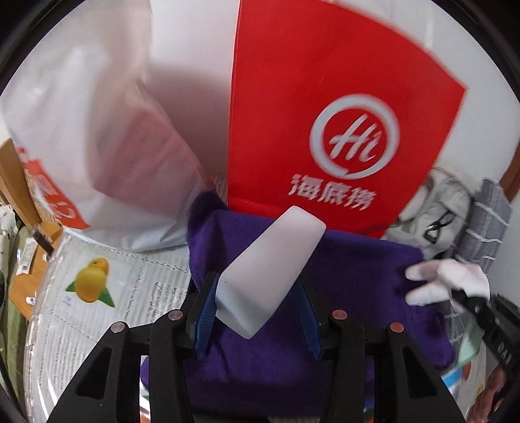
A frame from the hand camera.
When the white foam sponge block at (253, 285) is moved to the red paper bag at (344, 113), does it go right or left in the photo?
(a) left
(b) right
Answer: (b) right
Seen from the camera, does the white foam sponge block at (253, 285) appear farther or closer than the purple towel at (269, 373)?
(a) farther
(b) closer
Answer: (b) closer
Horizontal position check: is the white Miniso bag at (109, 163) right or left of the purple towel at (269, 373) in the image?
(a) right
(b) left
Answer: (b) left
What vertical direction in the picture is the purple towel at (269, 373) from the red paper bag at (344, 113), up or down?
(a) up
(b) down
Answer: (b) down
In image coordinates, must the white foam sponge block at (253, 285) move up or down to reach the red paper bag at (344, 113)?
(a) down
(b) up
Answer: (b) up
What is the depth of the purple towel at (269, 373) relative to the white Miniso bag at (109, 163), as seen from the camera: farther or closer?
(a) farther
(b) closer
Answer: (a) farther
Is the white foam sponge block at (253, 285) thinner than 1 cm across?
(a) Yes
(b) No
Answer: (b) No
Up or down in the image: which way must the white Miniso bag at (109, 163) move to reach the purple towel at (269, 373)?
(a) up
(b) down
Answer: (b) down
